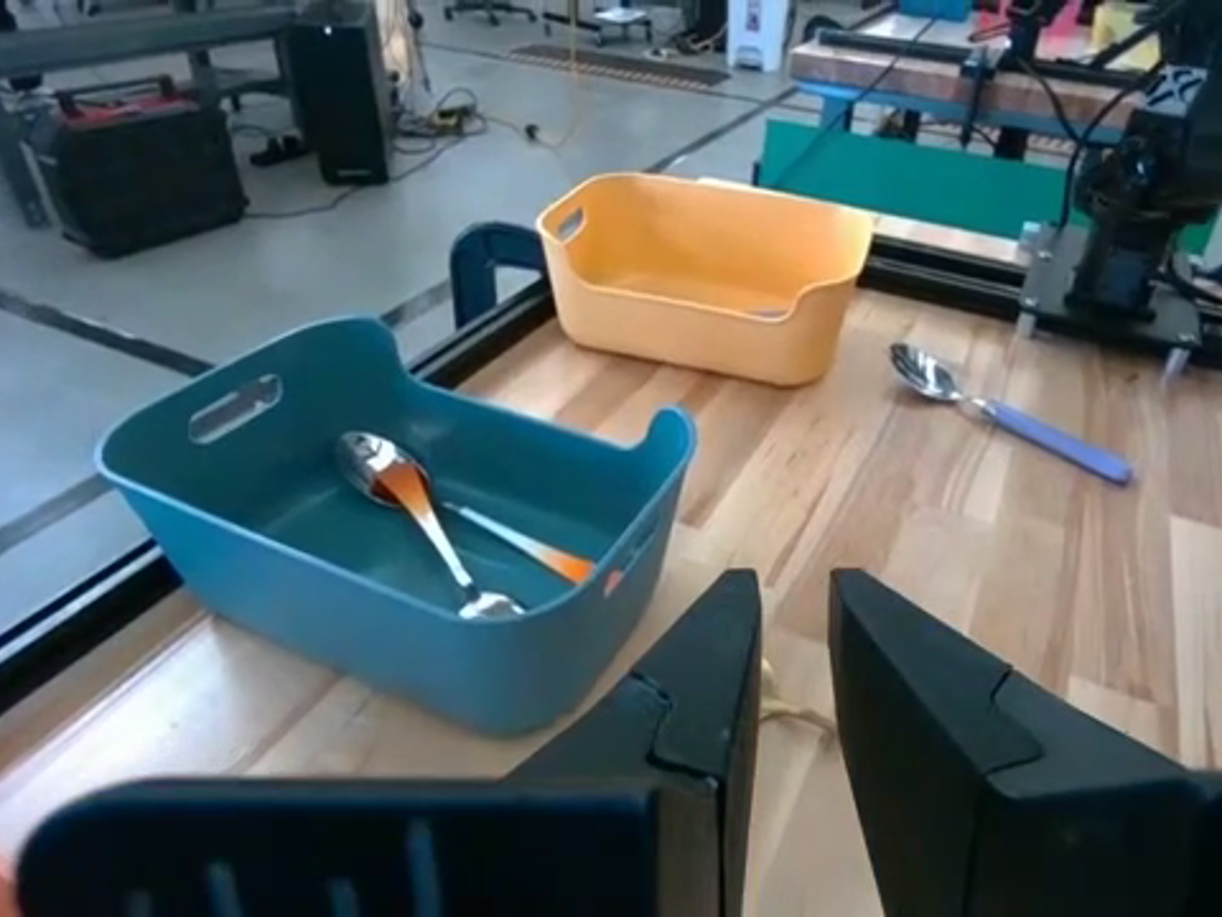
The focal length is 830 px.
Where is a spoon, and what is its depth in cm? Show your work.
Location: (925, 373)
Edges: (891, 358), (1132, 478)
Size in the image = sqrt((1132 - 891)^2 + (478 - 358)^2) = 269 px
Physical size ≈ 16.4 cm
Distance = focal length * physical size / size in the image = 830 * 16.4 / 269 = 50.6 cm
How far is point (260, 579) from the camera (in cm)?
28.6
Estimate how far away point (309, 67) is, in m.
3.107
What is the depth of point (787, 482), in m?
0.448
